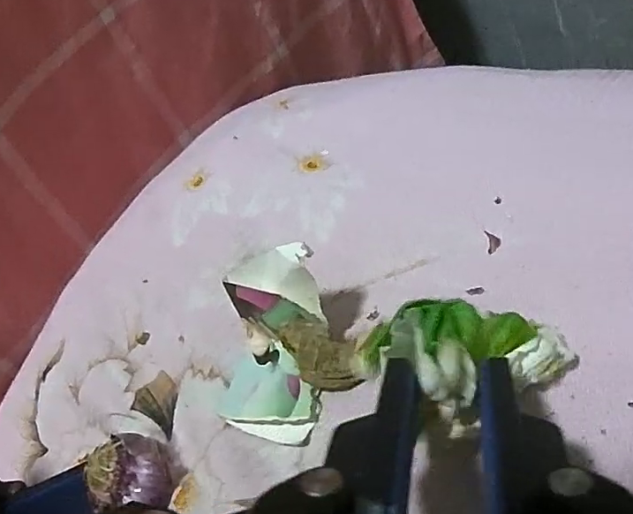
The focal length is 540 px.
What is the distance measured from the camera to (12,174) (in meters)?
0.284

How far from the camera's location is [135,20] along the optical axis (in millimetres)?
314

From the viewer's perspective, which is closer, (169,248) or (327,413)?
(327,413)

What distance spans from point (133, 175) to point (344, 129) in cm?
17.3

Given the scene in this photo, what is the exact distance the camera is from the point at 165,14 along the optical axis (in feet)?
1.073

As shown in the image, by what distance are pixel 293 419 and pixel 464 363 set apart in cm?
5.9

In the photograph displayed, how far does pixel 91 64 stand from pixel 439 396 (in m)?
0.293

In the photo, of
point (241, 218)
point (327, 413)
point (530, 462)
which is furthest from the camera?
point (241, 218)

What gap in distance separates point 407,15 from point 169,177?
0.300 meters

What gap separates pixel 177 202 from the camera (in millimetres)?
264

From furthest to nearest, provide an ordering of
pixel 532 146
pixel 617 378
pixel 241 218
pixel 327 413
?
1. pixel 241 218
2. pixel 532 146
3. pixel 327 413
4. pixel 617 378

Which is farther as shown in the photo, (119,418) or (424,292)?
(119,418)

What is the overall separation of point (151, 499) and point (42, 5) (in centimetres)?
27.3

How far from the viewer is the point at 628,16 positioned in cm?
44.5

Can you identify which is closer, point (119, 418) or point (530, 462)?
point (530, 462)

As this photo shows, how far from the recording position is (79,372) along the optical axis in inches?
8.76

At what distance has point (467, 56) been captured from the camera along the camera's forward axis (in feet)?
1.989

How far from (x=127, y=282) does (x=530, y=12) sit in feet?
1.623

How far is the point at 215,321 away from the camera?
0.200m

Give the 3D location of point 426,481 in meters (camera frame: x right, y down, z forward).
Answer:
(0.024, 0.054, 0.120)

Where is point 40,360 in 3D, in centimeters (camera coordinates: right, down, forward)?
(-15.0, 5.4, 25.9)

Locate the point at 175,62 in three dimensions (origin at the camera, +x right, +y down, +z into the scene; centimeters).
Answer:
(-10.0, -12.8, 34.2)

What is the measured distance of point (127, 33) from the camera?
31.3 centimetres
